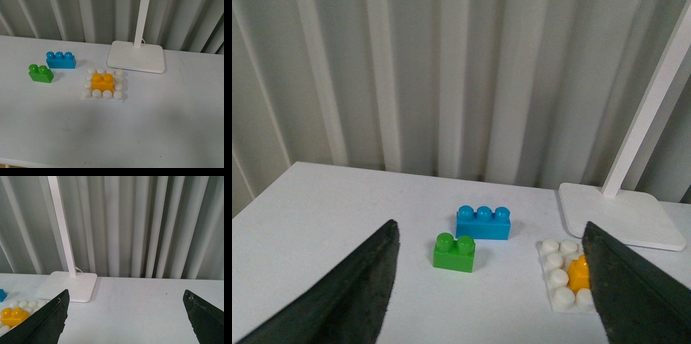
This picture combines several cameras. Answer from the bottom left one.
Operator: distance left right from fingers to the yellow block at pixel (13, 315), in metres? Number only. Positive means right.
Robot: -0.280
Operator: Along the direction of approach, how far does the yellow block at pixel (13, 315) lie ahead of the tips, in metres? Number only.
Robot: 0.179
